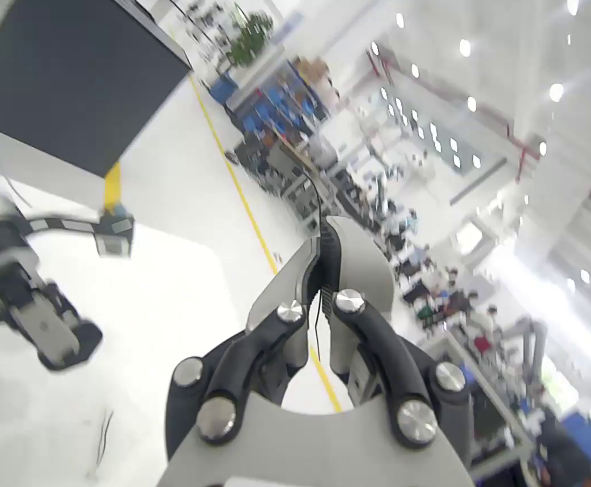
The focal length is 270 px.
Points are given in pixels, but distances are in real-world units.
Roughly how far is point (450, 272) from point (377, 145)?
3.005 meters

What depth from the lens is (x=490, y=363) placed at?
3.115 metres

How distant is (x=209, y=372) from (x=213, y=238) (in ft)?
8.095

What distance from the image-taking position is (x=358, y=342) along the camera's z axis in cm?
8.2

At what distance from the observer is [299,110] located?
4.859 metres

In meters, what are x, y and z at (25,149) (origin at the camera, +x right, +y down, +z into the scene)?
(-1.540, -0.532, 1.456)

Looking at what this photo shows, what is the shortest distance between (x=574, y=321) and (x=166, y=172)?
22.443ft

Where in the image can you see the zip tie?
(320, 210)

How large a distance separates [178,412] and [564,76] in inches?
202.33

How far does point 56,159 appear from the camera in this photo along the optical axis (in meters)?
1.593

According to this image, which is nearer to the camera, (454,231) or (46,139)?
(46,139)

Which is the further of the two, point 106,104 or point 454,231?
point 454,231

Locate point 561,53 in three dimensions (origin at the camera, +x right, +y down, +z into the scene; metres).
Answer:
(3.355, -2.388, 2.895)

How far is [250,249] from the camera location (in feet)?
9.283

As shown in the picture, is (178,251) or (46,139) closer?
(178,251)

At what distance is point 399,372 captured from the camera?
0.221 ft

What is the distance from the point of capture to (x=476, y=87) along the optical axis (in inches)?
177.50

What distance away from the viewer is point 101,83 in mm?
1393
